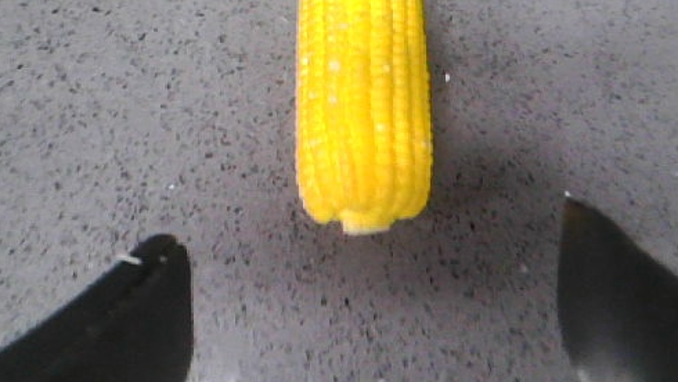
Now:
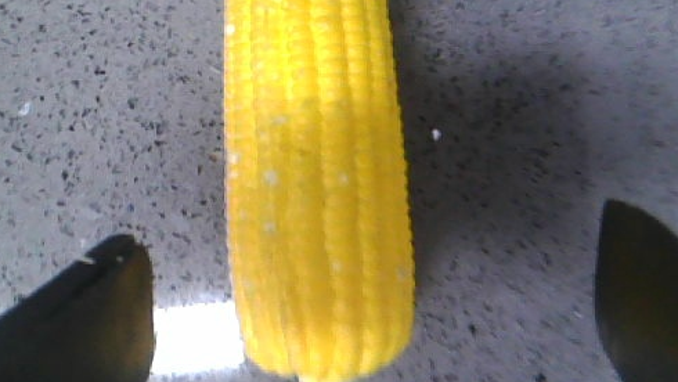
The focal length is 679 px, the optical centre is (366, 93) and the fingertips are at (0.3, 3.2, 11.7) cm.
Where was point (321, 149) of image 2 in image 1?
[370, 48]
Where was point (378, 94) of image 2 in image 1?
[411, 19]
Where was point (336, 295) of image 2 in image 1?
[378, 148]
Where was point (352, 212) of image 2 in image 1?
[391, 92]
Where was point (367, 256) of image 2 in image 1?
[400, 124]
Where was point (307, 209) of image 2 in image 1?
[360, 86]
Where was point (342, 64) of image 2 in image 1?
out of view
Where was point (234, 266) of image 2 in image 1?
[301, 136]
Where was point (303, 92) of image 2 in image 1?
[360, 8]
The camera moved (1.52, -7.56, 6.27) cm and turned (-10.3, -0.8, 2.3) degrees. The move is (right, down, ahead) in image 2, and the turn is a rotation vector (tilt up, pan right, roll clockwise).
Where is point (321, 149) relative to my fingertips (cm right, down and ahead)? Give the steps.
Same point in image 1: (370, 48)
Lens distortion: small
Without the rotation = (370, 48) rotated by (10.3, 0.8, -2.3) degrees = (375, -78)
Shift in y = -78 − 149 = -227 px
Pixels from centre = -78 − 93 = -171 px
Depth = (focal length × move down − pixels from centre × move ahead) / shift = (679 × (-7.56) − (-171) × 6.27) / (-227) = (-5133.24 − (-1072.17)) / (-227) = -4061.07 / (-227) = 17.9 cm
Right of the camera = (x − centre x) × depth / focal length = (321 − 366) × 17.9 / 679 = -1.2 cm
Down from the camera = (y − centre y) × depth / focal length = (149 − 93) × 17.9 / 679 = 1.5 cm
Offset = (right, down, depth) − fingertips = (-1.2, 1.5, 17.9) − (0.3, 3.2, 11.7) = (-1.5, -1.7, 6.2) cm
Between the fingers? no
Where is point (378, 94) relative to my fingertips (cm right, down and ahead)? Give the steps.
Same point in image 1: (411, 19)
Lens distortion: small
Without the rotation = (411, 19) rotated by (10.3, 0.8, -2.3) degrees = (417, -111)
Shift in y = -111 − 94 = -205 px
Pixels from centre = -111 − 93 = -204 px
Depth = (focal length × move down − pixels from centre × move ahead) / shift = (679 × (-7.56) − (-204) × 6.27) / (-205) = (-5133.24 − (-1279.08)) / (-205) = -3854.16 / (-205) = 18.8 cm
Right of the camera = (x − centre x) × depth / focal length = (378 − 366) × 18.8 / 679 = 0.3 cm
Down from the camera = (y − centre y) × depth / focal length = (94 − 93) × 18.8 / 679 = 0.0 cm
Offset = (right, down, depth) − fingertips = (0.3, 0.0, 18.8) − (0.3, 3.2, 11.7) = (0.0, -3.2, 7.1) cm
Between the fingers? no
